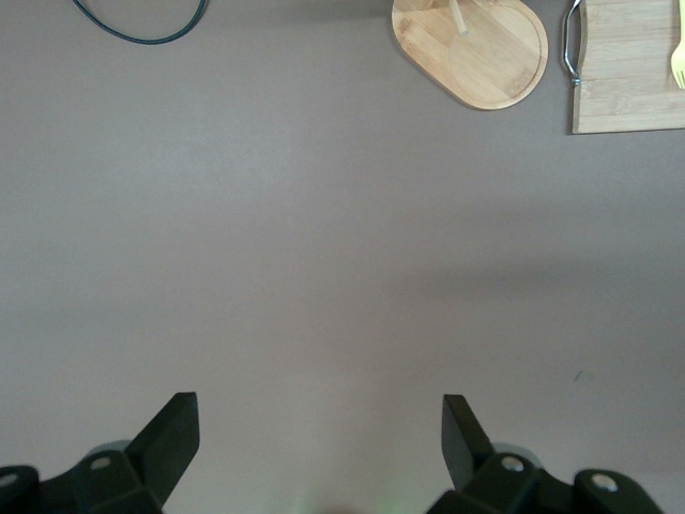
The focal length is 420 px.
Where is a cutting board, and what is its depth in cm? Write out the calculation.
Position in the image: (490, 66)
Edge pixels: (407, 55), (547, 55)
Size in the image = 547 - 407 = 140 px
Physical size ≈ 18.3 cm
Depth = focal length · physical size / size in the image = 420 · 18.3 / 140 = 54.9 cm
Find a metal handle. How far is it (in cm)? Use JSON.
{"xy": [567, 27], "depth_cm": 53.7}
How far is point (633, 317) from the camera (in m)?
0.611
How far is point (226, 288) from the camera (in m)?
0.627
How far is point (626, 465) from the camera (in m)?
0.658
